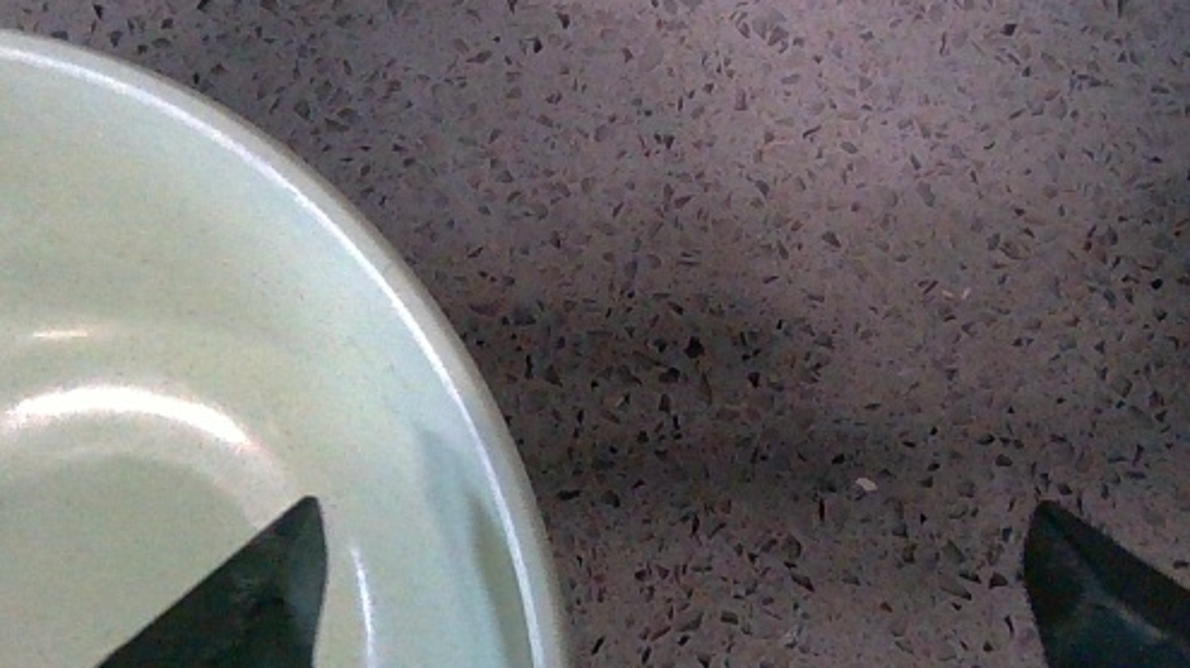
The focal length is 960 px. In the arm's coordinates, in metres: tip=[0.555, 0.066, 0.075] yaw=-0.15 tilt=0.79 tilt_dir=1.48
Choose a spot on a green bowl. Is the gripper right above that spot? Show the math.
Green bowl: at (109, 335)
Where the gripper would land: (647, 536)
Gap right in the image: about -0.071 m
Gap up in the image: about 0.025 m
Image right, in the arm's axes = (cos(yaw), sin(yaw)) = (cos(-0.15), sin(-0.15)) = (0.989, -0.149)
Image up, in the arm's axes = (-sin(yaw), cos(yaw)) = (0.149, 0.989)
Move = gap right * image right + gap up * image up = -0.071 * (0.989, -0.149) + 0.025 * (0.149, 0.989) = (-0.066, 0.035) m
Target = tip + move = (0.555, 0.066) + (-0.066, 0.035) = (0.489, 0.101) m
Distance to move = sqrt((-0.066)^2 + 0.035^2) = 0.075 m
Lined up (within 0.02 m)? 0.075 >= 0.02, so no
